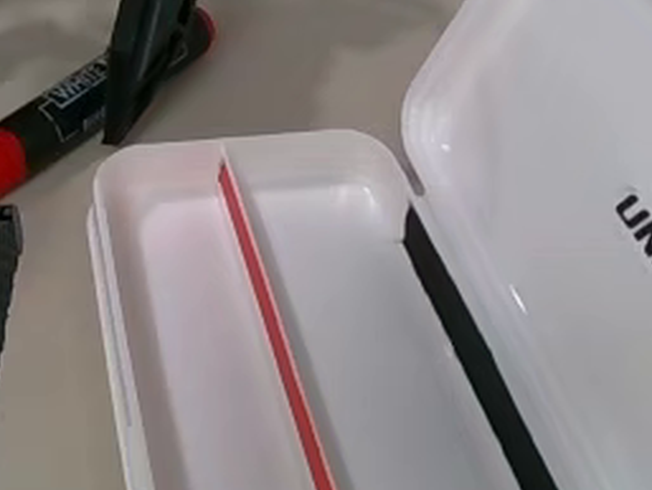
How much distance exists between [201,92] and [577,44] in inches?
5.28

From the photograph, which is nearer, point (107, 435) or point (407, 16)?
point (107, 435)

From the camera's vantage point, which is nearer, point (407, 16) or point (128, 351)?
point (128, 351)

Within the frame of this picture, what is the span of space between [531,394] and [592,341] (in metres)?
0.018

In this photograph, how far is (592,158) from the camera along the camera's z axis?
8.92 inches

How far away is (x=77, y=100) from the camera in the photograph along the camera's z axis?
0.297 m

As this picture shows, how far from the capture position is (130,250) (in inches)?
10.72

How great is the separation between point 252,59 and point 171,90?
3.3 centimetres

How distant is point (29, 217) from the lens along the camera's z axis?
280 mm

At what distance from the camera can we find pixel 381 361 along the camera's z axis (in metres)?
0.260

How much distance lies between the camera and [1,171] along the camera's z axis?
10.88 inches

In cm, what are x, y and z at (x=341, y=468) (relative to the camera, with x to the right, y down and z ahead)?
(0.3, 5.1, 23.7)

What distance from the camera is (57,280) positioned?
0.265 metres

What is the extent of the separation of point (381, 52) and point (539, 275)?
143 millimetres

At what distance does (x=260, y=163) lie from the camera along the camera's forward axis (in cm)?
28.5

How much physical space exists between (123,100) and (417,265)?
3.93 inches

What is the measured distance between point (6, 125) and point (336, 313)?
0.109m

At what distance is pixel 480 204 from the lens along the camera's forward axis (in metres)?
0.253

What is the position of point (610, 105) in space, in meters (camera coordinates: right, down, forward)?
(0.062, -0.031, 0.222)

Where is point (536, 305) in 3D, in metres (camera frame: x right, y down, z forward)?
(0.048, 0.014, 0.232)
